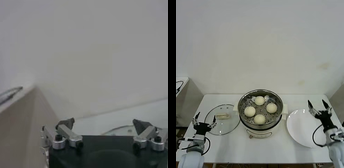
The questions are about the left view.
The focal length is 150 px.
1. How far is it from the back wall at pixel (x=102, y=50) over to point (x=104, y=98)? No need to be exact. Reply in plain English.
It comes to 20 cm.
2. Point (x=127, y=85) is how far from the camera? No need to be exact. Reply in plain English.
58 cm from the camera.
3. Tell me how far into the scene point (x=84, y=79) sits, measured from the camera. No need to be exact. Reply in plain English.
The camera is 61 cm from point (x=84, y=79).
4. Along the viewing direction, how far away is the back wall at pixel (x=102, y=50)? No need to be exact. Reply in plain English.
Maybe 56 cm.
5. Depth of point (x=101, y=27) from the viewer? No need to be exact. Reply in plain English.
The depth is 54 cm.
